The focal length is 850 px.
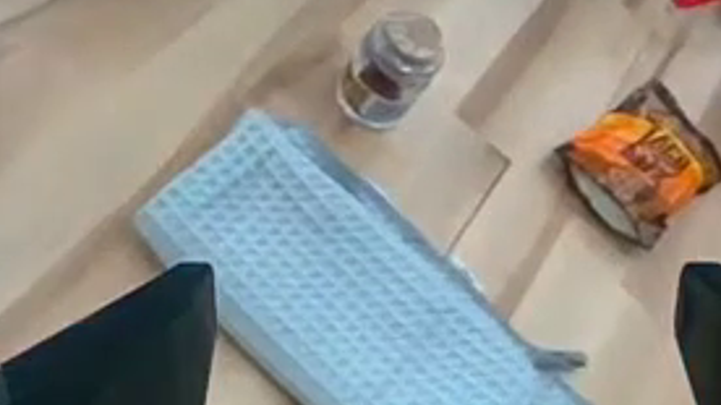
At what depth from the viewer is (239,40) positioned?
1.443 ft

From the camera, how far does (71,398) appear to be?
0.071 metres

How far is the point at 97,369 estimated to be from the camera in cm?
7.6

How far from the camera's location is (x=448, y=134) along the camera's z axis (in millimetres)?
466

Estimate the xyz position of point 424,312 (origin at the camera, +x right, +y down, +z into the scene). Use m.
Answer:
(0.028, 0.048, 0.379)

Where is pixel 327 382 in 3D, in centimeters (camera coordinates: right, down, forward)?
(-1.3, 7.4, 35.4)

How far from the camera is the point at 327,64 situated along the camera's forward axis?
1.496ft

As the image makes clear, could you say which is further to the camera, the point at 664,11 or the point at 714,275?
the point at 664,11

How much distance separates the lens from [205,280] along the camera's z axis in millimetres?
104

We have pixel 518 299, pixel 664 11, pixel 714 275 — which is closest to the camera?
pixel 714 275

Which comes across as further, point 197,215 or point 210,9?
point 210,9

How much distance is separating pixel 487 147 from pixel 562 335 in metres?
0.111

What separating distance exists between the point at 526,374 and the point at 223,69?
209 millimetres

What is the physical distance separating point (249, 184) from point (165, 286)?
27.4cm

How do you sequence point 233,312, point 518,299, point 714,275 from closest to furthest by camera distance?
point 714,275 < point 233,312 < point 518,299

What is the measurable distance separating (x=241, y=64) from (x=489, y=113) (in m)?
0.147

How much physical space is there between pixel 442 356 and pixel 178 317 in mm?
292

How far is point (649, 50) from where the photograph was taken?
0.571 m

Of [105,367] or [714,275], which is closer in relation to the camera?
[105,367]

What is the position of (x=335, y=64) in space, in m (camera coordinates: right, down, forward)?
(-0.014, -0.076, 0.458)

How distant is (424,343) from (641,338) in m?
0.146

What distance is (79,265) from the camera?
1.169 feet

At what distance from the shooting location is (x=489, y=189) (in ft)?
1.508
